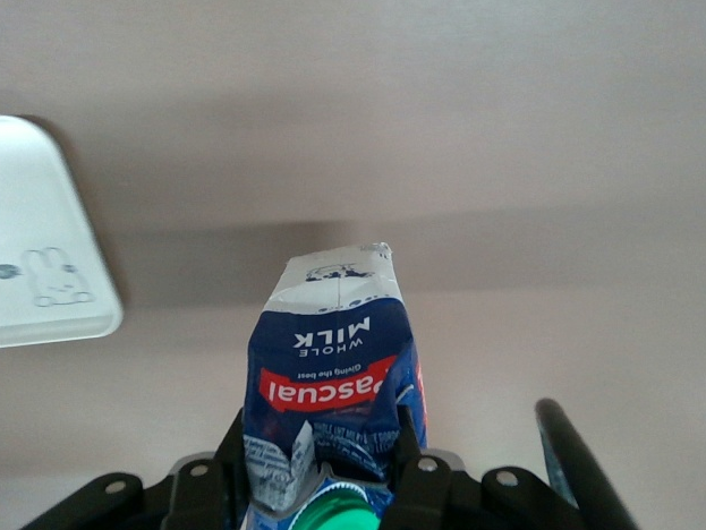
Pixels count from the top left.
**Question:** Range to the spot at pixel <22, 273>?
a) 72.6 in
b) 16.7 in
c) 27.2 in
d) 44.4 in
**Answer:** b

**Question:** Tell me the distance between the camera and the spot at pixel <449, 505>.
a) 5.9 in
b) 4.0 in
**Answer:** b

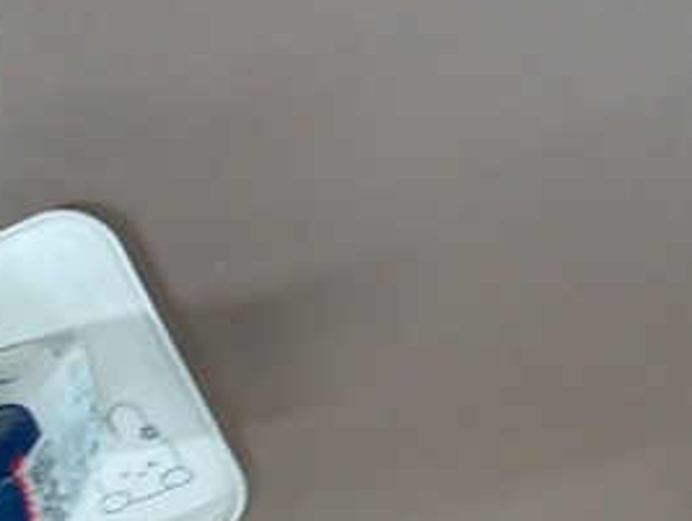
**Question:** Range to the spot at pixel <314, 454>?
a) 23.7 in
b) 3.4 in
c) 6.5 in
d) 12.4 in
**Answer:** a

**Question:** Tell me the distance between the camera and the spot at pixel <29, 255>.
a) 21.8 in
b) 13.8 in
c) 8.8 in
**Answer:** a

